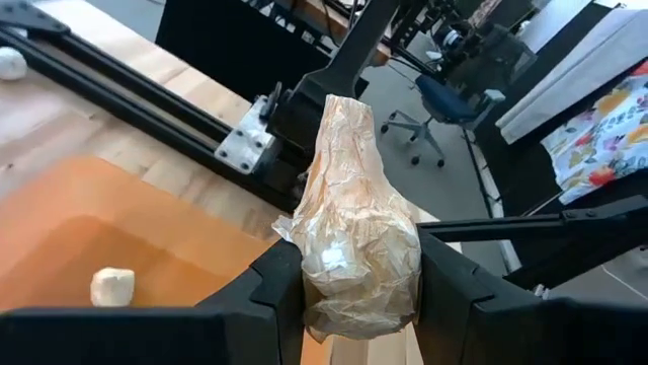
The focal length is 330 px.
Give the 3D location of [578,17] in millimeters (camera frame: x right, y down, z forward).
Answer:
(2653, -1759, 3409)

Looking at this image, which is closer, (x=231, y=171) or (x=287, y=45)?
(x=231, y=171)

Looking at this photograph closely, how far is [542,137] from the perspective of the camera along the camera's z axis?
3.114m

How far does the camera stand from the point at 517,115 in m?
3.311

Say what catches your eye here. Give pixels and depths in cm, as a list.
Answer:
- whitish garlic bulb [356, 233]: 8.7 cm

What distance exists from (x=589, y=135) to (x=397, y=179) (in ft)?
5.228

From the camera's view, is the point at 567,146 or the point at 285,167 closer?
the point at 285,167

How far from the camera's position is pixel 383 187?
0.102 metres

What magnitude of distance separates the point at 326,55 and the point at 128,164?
3.479ft

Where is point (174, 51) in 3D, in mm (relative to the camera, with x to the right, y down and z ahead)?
(-642, -569, 1383)

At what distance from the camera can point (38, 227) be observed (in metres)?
0.272

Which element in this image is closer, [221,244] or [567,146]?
[221,244]

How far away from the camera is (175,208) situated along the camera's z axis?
0.343 m

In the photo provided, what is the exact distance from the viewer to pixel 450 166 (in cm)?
310.8

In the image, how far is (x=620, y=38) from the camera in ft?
8.693

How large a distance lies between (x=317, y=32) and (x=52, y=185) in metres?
1.186

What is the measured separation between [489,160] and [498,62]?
131.2 centimetres

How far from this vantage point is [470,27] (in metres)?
1.220
